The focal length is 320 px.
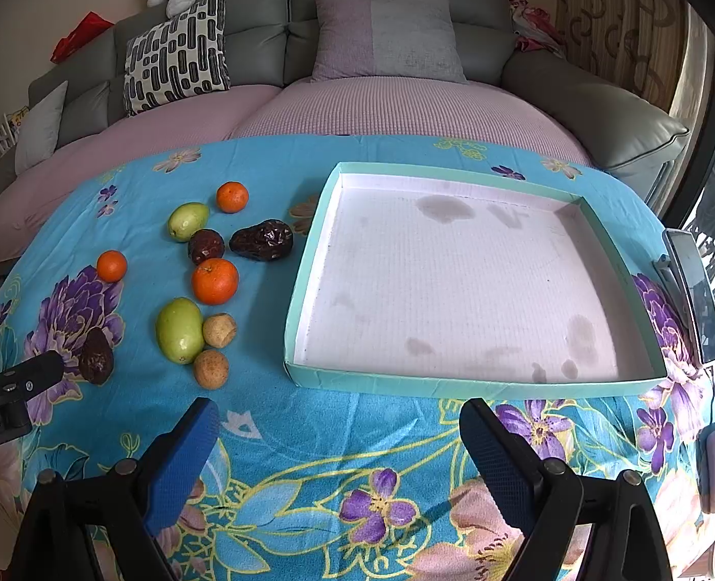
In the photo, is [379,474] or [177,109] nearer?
[379,474]

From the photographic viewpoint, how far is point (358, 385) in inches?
6.82

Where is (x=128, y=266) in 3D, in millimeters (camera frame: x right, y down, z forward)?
(-240, -30, 266)

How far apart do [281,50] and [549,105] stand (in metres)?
0.816

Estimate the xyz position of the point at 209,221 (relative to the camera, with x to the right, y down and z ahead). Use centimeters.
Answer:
(-16.0, -7.8, 30.9)

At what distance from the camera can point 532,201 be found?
305 millimetres

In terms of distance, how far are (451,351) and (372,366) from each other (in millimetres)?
54

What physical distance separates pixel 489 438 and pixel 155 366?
224 mm

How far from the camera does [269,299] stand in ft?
0.767

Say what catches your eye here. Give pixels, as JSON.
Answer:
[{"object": "phone", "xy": [694, 289]}, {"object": "teal-rimmed empty tray", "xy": [467, 380]}]

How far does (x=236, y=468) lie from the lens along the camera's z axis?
15.0 cm

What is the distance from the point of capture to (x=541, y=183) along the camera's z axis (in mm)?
352

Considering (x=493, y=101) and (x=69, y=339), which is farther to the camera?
(x=493, y=101)

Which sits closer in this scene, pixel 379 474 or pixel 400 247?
pixel 379 474

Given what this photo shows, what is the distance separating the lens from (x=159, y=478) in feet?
0.188

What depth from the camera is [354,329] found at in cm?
21.4

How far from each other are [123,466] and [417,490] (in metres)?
0.145

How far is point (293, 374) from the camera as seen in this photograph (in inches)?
6.81
